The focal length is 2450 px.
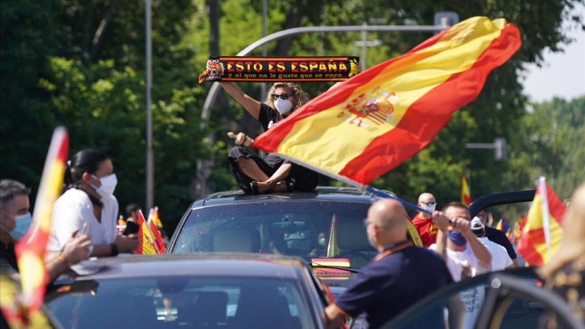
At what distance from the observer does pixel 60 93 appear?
5956 centimetres

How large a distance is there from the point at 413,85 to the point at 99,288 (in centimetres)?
379

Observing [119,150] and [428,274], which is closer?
[428,274]

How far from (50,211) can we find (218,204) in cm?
735

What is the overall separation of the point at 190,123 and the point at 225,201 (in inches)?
1686

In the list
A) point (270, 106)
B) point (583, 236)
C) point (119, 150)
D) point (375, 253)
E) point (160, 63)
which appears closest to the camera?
point (583, 236)

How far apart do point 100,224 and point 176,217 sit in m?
48.7

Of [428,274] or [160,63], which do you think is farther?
[160,63]

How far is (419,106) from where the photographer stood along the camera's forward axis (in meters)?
14.9

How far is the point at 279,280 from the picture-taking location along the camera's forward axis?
12055 millimetres

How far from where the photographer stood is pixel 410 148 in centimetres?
1466

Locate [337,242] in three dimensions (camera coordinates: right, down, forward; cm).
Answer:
(31, 54, 1697)

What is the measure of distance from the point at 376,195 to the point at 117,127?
40.1 m

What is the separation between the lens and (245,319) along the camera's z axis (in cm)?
1214

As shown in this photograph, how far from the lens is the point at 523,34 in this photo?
217 ft

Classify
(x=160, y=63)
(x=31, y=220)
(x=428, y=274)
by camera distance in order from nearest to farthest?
(x=428, y=274) → (x=31, y=220) → (x=160, y=63)

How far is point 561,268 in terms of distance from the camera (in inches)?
366

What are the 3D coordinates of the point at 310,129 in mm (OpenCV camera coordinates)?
(106, -207, 14641)

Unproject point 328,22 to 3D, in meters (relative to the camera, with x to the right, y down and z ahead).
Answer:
(1.13, -4.50, 77.50)

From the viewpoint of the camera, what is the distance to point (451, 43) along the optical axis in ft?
50.8

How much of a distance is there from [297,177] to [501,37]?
398 centimetres

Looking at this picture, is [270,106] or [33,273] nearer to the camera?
[33,273]

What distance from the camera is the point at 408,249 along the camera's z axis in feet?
38.6
